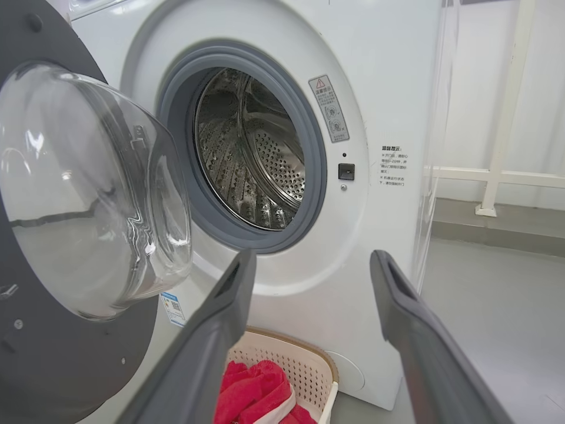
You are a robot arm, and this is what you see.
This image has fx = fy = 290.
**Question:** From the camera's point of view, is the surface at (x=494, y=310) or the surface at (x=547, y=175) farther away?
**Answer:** The surface at (x=547, y=175).

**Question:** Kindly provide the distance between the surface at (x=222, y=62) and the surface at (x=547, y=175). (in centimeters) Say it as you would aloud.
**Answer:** One hundred thirteen centimetres.

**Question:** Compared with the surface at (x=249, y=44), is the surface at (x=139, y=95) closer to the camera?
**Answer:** No.

